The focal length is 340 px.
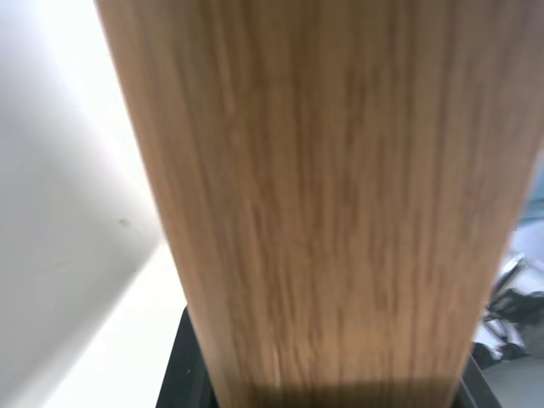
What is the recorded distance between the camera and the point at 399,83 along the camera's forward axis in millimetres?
36

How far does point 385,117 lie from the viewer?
0.122 feet

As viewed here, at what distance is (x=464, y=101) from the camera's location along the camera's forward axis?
36mm

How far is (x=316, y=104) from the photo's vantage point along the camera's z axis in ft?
0.12

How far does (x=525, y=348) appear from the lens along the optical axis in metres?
0.28

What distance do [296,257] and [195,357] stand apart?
0.112 ft

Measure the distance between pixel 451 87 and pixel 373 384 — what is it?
4.8cm

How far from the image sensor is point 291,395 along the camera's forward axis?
2.29 inches

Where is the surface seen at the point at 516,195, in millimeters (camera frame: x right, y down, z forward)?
(31, -1, 42)

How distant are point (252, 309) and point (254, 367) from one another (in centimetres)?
1.3

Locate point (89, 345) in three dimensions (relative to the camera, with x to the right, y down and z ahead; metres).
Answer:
(-0.096, 0.074, 0.175)

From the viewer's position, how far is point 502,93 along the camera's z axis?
0.04m

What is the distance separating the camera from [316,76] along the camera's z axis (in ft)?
0.12

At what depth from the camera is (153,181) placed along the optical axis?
42 mm

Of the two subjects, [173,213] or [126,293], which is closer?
[173,213]

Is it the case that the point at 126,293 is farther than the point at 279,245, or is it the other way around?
the point at 126,293

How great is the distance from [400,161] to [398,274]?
1.6 centimetres

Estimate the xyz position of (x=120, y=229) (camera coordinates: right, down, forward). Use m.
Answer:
(-0.095, 0.015, 0.210)

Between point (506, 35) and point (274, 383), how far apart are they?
5.8 centimetres
